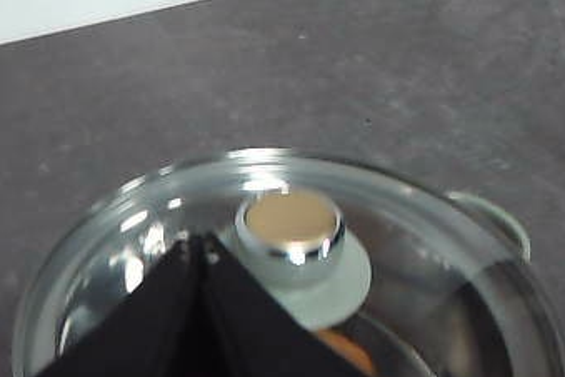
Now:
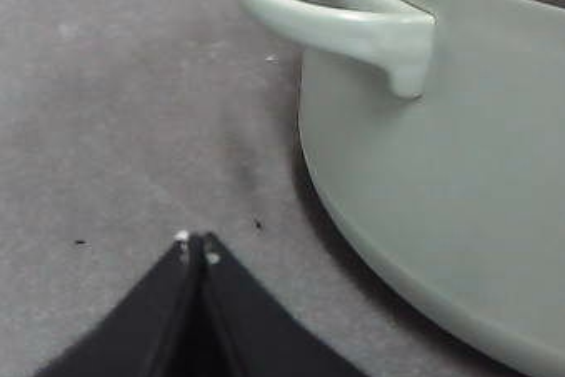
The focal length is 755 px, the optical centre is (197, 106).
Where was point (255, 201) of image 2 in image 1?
out of view
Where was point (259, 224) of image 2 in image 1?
out of view
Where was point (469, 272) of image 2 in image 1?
out of view
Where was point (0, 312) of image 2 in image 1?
out of view
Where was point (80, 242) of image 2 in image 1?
out of view
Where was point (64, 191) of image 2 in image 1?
out of view
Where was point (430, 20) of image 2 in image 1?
out of view
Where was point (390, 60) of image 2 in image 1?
out of view
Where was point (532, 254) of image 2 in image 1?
out of view
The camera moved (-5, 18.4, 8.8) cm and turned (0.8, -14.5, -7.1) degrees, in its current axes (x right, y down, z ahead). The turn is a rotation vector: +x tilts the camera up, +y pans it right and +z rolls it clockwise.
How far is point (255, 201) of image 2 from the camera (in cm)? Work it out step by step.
Same point in image 1: out of view, so can't triangulate
Depth ≈ 32.3 cm
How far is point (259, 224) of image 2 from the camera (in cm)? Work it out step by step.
Same point in image 1: out of view, so can't triangulate
Depth ≈ 31.1 cm
